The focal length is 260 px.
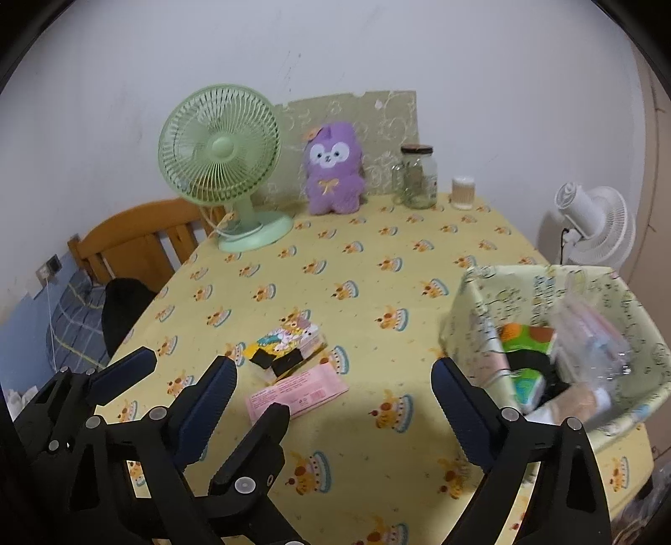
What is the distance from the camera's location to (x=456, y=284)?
0.315m

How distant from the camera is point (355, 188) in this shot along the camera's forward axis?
53.2 cm

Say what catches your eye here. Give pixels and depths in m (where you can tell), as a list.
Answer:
- yellow cake-print tablecloth (357, 268): 0.377 m
- green-and-orange packet (526, 336): 0.168 m
- wooden chair (139, 239): 0.720 m
- flat pink packet (296, 392): 0.219 m
- crinkled clear plastic bag (587, 340)
- cartoon-printed tissue pack (285, 348): 0.234 m

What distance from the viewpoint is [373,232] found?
1.532 ft

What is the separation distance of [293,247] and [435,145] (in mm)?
441

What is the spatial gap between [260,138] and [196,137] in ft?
0.354

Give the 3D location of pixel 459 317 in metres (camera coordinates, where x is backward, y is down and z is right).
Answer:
(-0.187, 0.023, 0.099)

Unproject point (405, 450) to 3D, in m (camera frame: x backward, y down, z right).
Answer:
(-0.169, 0.127, 0.056)

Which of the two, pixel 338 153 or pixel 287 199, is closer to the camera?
pixel 338 153

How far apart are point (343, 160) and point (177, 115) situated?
1.145 feet

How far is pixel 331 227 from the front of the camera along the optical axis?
51.3 cm

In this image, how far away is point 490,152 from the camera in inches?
20.60

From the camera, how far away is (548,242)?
648 millimetres

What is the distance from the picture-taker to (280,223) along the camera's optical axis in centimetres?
53.0

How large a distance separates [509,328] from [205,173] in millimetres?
451

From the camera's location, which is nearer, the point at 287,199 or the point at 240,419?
the point at 240,419

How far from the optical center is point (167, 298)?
0.392 meters

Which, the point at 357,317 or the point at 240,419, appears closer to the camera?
the point at 240,419
